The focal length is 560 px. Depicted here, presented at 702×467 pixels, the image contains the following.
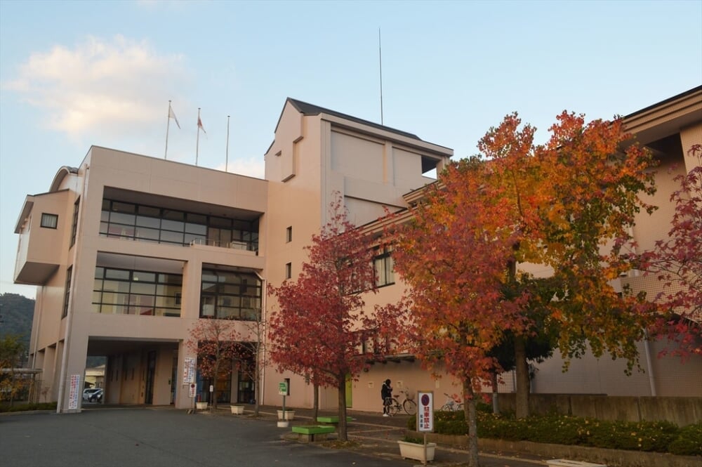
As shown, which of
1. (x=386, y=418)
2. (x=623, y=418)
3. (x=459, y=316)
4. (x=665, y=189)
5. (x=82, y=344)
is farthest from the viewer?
(x=82, y=344)

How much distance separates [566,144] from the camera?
14.9 metres

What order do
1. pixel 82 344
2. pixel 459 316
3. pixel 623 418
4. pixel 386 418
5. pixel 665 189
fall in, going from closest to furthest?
1. pixel 459 316
2. pixel 623 418
3. pixel 665 189
4. pixel 386 418
5. pixel 82 344

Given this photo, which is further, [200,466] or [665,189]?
[665,189]

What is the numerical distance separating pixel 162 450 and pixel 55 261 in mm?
28588

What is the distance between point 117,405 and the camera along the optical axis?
42.6 meters

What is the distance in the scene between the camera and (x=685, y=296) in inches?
399

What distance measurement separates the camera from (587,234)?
575 inches

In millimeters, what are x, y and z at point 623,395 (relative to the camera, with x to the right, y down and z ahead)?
(9182, 5450, 18891)

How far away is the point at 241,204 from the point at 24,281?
20144 millimetres

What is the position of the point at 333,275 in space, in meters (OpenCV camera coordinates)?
(-0.54, 1.33, 17.61)

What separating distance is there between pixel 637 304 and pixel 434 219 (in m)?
5.48

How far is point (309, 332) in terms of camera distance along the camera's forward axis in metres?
16.5

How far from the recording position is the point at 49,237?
126ft

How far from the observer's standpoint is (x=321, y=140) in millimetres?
34438

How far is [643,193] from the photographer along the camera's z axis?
19.6 meters

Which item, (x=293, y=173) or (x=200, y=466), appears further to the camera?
(x=293, y=173)

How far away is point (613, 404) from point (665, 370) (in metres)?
4.74

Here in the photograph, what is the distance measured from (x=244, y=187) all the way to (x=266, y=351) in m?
12.2

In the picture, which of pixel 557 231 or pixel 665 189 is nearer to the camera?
pixel 557 231

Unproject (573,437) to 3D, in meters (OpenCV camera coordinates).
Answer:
(5.15, 4.73, 12.97)

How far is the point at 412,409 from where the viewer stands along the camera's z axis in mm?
27125

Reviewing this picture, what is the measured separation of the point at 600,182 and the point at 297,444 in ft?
36.6
